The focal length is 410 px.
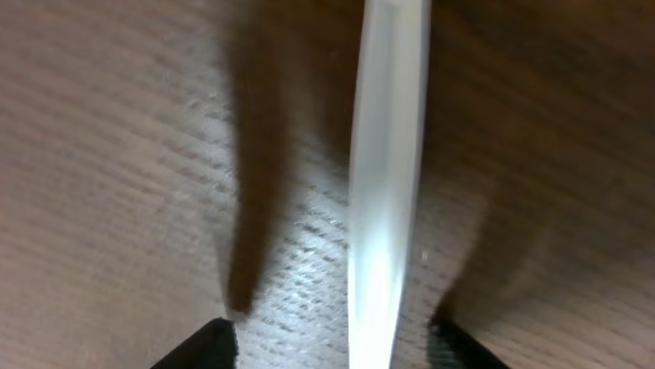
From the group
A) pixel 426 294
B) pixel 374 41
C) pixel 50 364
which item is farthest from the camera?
pixel 50 364

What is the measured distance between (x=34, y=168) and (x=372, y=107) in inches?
2.79

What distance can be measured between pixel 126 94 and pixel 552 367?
0.11 m

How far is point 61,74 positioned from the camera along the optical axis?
0.07m

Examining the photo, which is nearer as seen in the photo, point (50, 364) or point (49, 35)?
point (49, 35)

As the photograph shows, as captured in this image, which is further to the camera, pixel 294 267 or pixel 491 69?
pixel 294 267

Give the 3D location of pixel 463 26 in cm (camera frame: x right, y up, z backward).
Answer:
(2.0, 2.4, -6.1)

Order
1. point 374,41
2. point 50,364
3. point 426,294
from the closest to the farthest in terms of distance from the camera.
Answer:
1. point 374,41
2. point 426,294
3. point 50,364

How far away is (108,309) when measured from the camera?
102 millimetres

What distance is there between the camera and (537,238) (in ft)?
0.26

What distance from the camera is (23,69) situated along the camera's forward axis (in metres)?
0.07

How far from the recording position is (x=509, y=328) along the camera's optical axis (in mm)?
90

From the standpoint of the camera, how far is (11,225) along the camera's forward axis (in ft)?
0.30

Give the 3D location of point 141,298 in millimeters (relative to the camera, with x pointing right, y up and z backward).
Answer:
(-46, -28, -99)

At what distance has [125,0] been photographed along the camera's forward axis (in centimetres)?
6.5

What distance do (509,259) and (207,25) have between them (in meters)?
0.07

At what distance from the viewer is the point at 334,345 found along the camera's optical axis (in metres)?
0.10

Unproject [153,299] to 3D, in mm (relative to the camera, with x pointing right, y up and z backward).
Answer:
(-43, -28, -98)

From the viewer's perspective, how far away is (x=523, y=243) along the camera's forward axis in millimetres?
79

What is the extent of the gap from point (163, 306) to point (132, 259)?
0.01 meters

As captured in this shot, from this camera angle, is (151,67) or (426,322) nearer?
(151,67)

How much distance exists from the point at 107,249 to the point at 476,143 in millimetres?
82

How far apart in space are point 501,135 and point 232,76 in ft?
0.15
